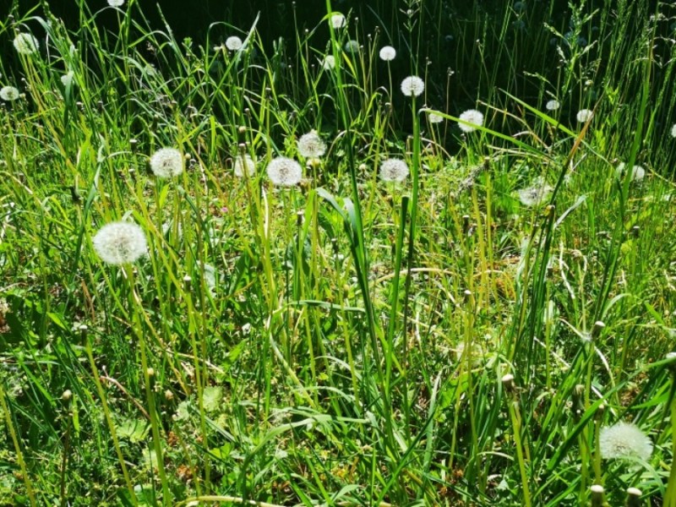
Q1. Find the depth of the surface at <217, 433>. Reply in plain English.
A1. The photo places the surface at <217, 433> at a depth of 41.2 in.

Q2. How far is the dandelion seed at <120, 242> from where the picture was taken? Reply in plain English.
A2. From the viewpoint of this photo, the dandelion seed at <120, 242> is 36.2 in away.

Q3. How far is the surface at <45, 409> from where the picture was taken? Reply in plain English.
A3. The z-distance from the camera to the surface at <45, 409> is 42.9 in.

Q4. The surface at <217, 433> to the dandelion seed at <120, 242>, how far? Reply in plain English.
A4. The actual distance between the surface at <217, 433> and the dandelion seed at <120, 242> is close to 9.1 in.

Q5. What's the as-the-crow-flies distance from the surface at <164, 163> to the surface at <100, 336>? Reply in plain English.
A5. A straight line from the surface at <164, 163> to the surface at <100, 336> would be 9.0 in long.

